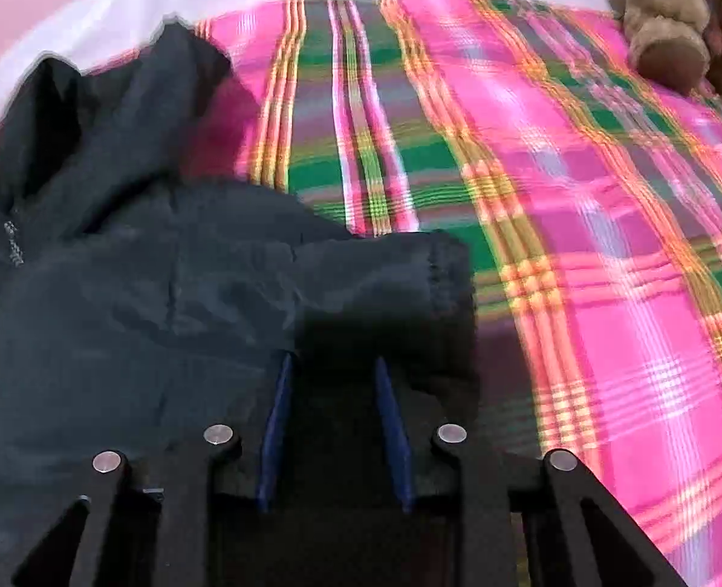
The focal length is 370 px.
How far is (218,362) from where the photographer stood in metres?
0.117

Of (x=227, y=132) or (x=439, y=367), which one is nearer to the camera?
(x=439, y=367)

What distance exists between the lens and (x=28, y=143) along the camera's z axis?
207 millimetres

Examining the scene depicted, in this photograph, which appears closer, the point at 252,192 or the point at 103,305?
the point at 103,305

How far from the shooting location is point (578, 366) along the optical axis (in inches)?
5.72

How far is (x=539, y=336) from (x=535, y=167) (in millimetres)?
126

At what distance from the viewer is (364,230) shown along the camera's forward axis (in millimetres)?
203

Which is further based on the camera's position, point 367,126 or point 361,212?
point 367,126

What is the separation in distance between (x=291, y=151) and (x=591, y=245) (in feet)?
0.676

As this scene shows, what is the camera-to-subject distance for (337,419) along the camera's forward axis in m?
0.106

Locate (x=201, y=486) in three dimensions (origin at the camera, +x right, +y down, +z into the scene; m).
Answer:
(-0.028, 0.035, 0.056)

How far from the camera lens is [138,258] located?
0.138 m

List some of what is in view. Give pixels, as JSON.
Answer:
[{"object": "sleeve", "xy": [394, 289]}]

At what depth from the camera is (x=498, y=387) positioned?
0.477 ft

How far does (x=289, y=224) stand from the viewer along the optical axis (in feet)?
0.513

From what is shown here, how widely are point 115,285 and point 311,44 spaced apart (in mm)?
352

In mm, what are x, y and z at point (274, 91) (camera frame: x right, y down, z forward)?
(-76, -182, 295)

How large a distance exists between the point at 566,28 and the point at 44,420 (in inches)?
24.50
